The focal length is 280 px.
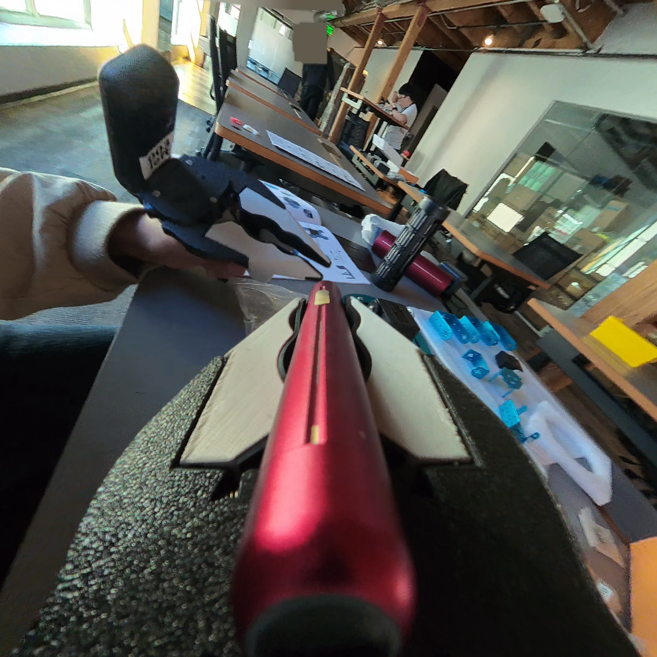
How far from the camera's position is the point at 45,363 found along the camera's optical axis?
1.079 feet

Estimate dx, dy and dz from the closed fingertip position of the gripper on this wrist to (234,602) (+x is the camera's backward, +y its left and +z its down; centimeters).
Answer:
(11.2, 1.3, 5.5)

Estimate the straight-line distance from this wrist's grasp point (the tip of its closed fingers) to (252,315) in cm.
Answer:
20.2

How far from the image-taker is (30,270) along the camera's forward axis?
0.238 meters

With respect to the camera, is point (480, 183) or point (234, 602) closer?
point (234, 602)

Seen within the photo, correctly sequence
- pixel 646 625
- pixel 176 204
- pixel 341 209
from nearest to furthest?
pixel 176 204 < pixel 646 625 < pixel 341 209

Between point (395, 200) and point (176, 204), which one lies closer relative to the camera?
point (176, 204)

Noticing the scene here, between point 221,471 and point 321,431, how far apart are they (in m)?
0.027

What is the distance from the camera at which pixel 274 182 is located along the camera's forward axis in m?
1.571

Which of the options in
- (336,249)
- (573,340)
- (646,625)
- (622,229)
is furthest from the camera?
(622,229)

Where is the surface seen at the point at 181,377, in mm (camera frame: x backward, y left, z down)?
(-238, 127, 42)

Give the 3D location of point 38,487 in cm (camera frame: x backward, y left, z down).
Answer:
(-25.7, 27.0, 14.8)

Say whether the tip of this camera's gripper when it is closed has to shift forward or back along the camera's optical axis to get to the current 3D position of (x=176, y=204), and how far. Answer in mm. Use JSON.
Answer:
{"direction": "forward", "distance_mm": 72}

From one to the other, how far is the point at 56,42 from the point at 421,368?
384.0 cm

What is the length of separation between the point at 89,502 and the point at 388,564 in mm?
198

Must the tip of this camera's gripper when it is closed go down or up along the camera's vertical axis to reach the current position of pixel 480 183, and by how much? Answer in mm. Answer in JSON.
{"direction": "up", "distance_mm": 2601}

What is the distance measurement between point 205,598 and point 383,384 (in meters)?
0.059

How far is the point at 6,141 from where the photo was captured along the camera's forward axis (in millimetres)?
1583

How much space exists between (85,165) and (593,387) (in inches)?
116.23

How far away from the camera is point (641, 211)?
3.249 meters

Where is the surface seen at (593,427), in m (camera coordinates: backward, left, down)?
(-2.387, -2.292, 0.861)

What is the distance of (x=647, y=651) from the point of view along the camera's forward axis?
0.233 metres

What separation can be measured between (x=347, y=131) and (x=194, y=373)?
188.89 inches

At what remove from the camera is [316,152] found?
1.390 metres

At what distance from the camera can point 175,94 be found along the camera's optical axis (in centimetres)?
18.2

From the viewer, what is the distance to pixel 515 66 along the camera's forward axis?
4.792 meters
